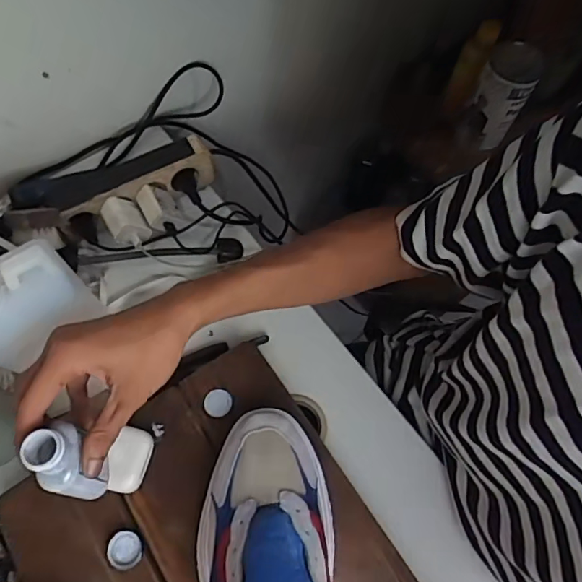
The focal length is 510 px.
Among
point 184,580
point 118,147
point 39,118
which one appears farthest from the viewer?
point 118,147

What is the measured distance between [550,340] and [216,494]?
0.293 meters

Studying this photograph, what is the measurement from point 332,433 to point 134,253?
0.996ft

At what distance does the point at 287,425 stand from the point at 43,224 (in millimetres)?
339

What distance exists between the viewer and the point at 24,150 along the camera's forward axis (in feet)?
2.072

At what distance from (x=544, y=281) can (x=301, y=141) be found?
2.958ft

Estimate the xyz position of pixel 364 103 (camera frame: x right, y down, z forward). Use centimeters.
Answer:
(15.4, -39.4, 107.8)

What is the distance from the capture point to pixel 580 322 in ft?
0.939

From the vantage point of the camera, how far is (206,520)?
0.435m

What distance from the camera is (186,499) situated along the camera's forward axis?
46.9 centimetres

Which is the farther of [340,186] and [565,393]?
[340,186]

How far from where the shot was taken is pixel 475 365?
1.359 feet

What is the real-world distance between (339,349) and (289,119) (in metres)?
0.688

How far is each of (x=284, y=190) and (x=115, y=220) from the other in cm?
71.8

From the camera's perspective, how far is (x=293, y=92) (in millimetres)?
1059

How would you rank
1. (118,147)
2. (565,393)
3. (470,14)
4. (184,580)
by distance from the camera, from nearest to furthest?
(565,393), (184,580), (118,147), (470,14)

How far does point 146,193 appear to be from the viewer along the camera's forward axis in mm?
602

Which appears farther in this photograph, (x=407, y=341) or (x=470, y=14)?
(x=470, y=14)

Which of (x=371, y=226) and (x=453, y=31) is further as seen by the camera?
(x=453, y=31)

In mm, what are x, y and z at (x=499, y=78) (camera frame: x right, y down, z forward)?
(324, -330, 797)

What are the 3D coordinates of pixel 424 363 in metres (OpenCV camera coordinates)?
(0.154, 0.083, 0.589)

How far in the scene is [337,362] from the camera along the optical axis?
57.7 cm

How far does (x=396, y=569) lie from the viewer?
1.506 feet
